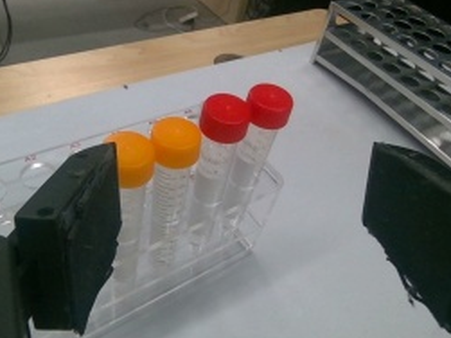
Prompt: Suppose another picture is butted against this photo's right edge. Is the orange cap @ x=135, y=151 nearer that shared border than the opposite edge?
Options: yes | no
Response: no

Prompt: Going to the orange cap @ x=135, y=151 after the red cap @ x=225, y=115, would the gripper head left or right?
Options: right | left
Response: left

